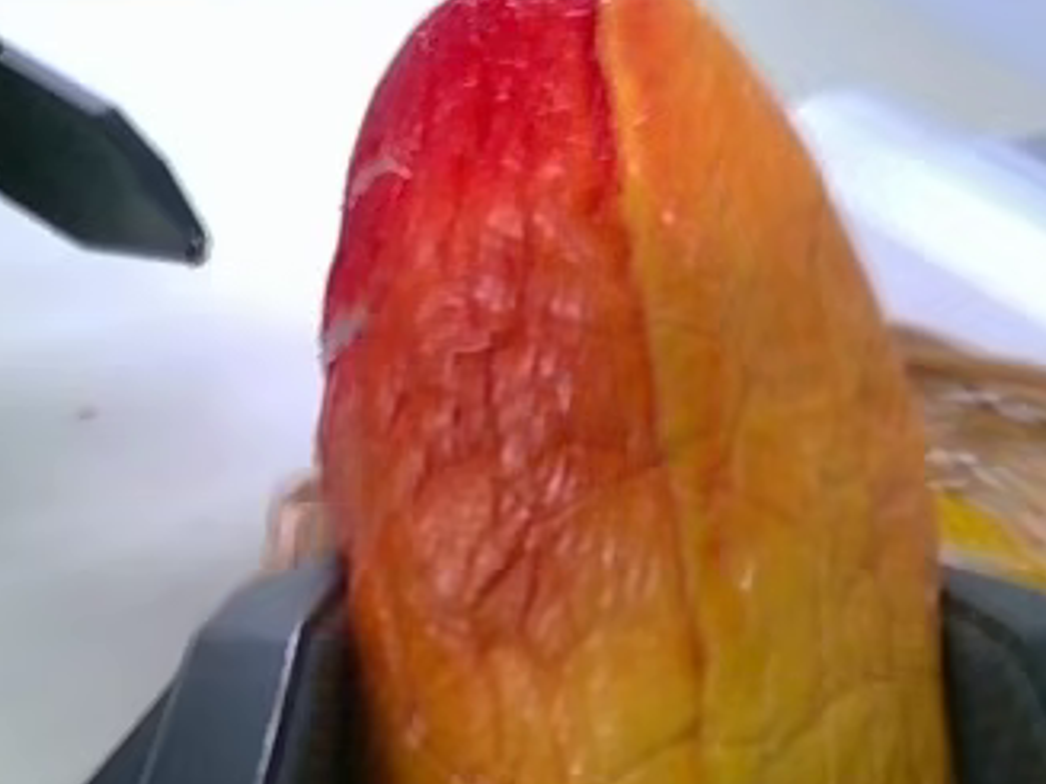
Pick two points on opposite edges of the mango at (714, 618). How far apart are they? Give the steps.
Actual size ≈ 3.5 cm
Endpoints: (356, 642), (937, 604)
Apparent size = √((937 − 356)² + (642 − 604)²) = 582 px
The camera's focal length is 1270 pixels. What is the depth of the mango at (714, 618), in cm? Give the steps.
Distance from the camera = focal length × actual size ÷ apparent size = 1270 × 3.5 ÷ 582 = 7.6 cm
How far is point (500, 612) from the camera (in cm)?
7.1
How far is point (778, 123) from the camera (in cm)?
8.4
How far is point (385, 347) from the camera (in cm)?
7.9
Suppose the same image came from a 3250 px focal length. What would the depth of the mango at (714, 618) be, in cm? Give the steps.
Distance from the camera = focal length × actual size ÷ apparent size = 3250 × 3.5 ÷ 582 = 19.5 cm
